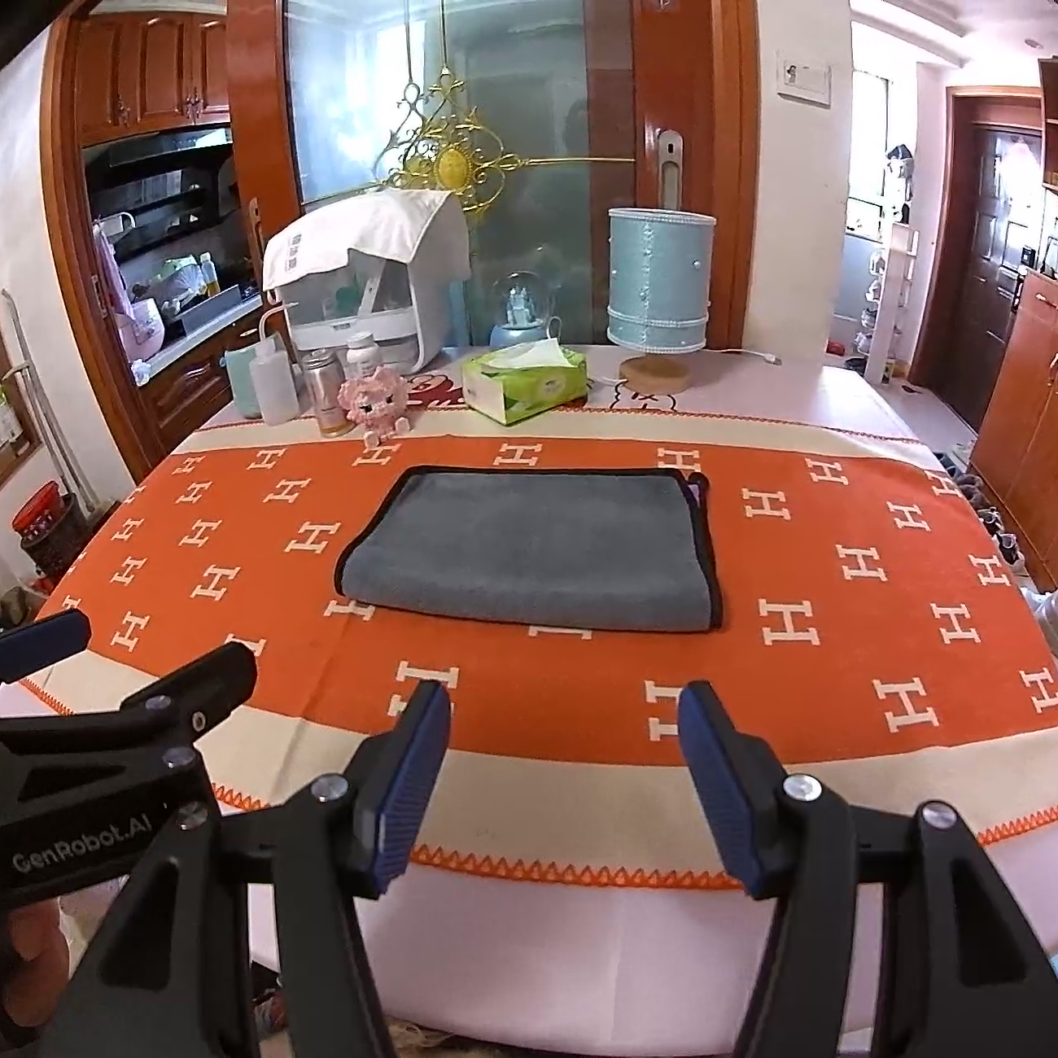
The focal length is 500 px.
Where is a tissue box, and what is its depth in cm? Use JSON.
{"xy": [509, 395], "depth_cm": 55.8}
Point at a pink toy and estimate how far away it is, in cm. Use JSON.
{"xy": [373, 402], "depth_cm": 54.6}
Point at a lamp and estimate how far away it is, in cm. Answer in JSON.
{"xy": [658, 303], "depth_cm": 54.8}
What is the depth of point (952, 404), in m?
2.294
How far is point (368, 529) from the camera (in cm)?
42.8
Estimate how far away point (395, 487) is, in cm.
46.6
